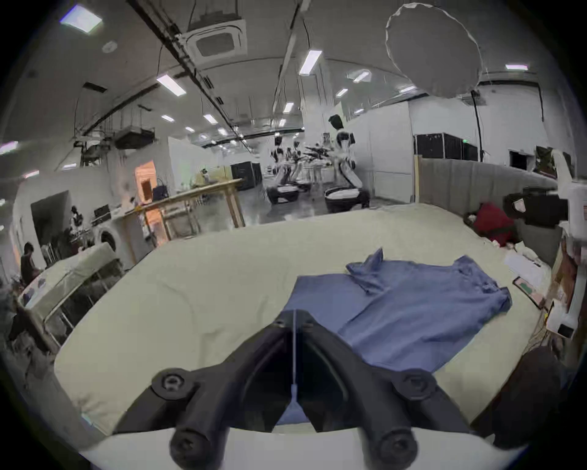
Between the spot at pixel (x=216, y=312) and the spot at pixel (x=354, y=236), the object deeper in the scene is the spot at pixel (x=354, y=236).
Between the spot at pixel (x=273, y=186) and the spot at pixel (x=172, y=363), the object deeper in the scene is the spot at pixel (x=273, y=186).
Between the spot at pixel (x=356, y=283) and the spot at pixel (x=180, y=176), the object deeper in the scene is the spot at pixel (x=180, y=176).
